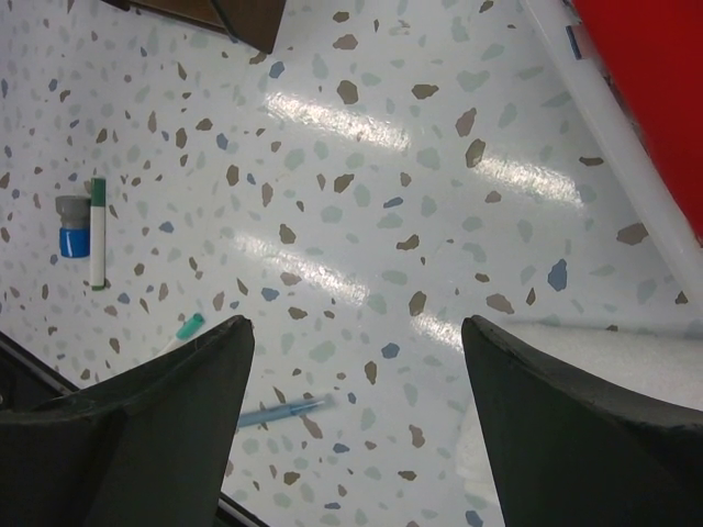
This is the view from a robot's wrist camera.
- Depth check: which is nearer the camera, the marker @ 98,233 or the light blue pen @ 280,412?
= light blue pen
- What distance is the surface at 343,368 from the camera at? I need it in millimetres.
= 369
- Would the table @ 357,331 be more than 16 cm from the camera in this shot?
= Yes
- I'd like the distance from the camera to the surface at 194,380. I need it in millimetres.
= 97
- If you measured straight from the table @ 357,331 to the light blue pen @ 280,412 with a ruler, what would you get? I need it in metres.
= 0.109
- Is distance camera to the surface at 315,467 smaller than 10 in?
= No
